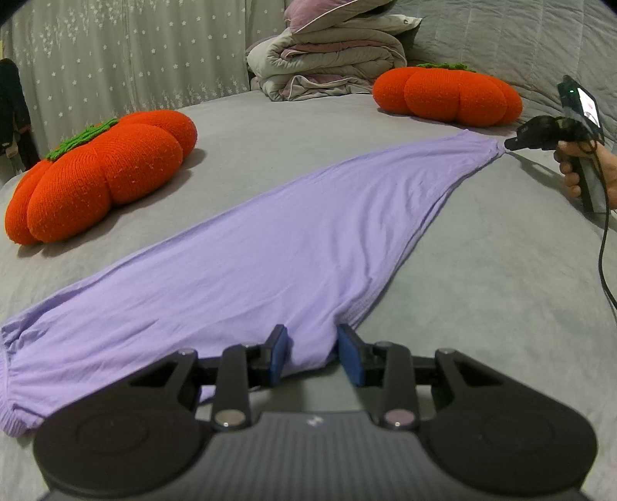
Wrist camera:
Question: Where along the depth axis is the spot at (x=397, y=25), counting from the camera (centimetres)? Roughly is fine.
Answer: 76 cm.

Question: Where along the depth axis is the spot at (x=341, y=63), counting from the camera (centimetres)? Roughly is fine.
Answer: 79 cm.

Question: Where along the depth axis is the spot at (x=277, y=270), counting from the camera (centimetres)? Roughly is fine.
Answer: 20 cm.

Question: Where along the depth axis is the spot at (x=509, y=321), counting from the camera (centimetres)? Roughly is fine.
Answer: 16 cm.

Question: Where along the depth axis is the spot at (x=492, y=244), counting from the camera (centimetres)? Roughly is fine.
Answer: 22 cm.

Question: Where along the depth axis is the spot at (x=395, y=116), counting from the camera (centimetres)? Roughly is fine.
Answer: 57 cm.

